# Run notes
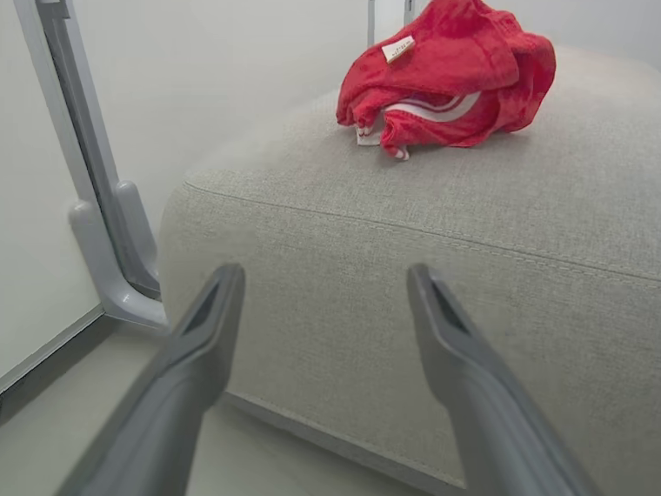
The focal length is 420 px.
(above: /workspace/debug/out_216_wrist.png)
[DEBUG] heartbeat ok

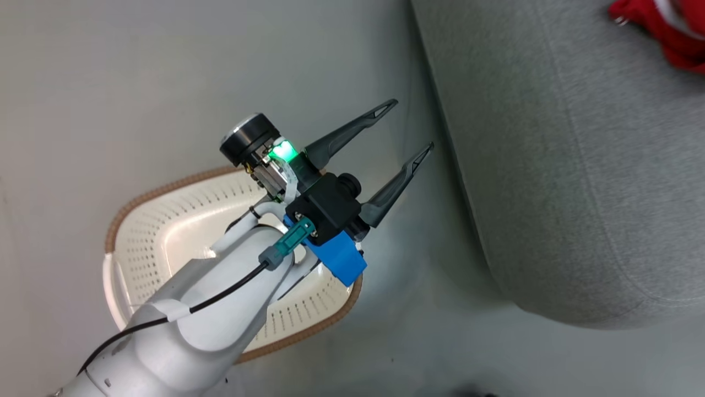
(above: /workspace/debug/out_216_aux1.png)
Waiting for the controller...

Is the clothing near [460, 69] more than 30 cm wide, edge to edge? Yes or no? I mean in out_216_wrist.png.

No.

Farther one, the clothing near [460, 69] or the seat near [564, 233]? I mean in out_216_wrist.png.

The clothing.

